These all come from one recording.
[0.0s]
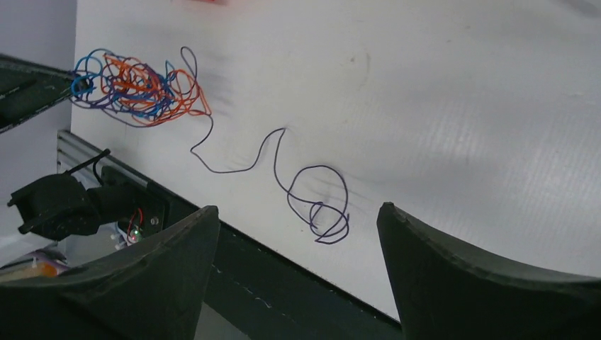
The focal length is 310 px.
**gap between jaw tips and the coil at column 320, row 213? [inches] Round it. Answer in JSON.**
{"value_in": 8}

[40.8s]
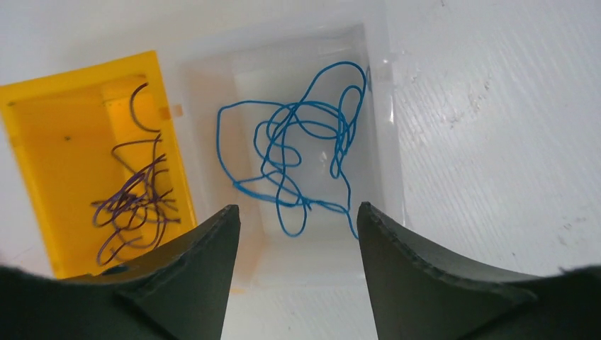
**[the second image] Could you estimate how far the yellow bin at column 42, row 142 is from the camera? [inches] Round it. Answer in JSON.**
{"value_in": 8}

